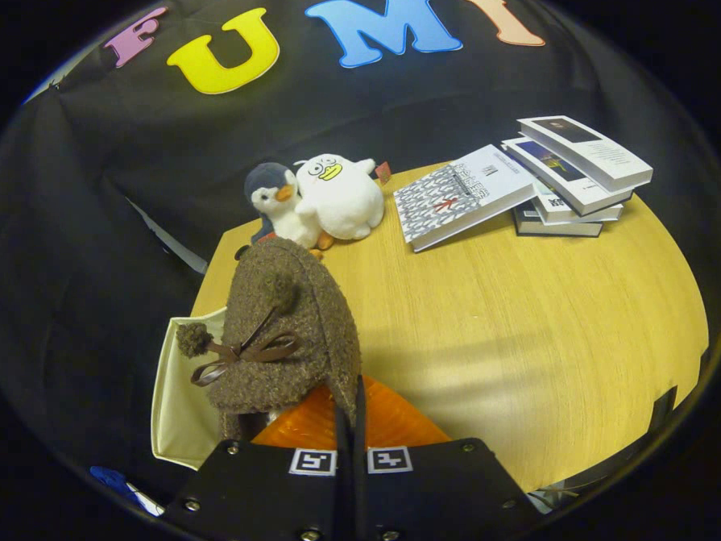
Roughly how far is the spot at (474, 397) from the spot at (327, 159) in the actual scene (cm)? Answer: 53.8 cm
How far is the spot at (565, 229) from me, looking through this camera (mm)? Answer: 344 mm
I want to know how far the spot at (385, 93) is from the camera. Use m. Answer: 0.554 m
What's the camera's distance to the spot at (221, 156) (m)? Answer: 0.667 m
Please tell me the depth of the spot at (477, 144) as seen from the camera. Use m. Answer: 0.666 m
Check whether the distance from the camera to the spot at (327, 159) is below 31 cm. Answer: no
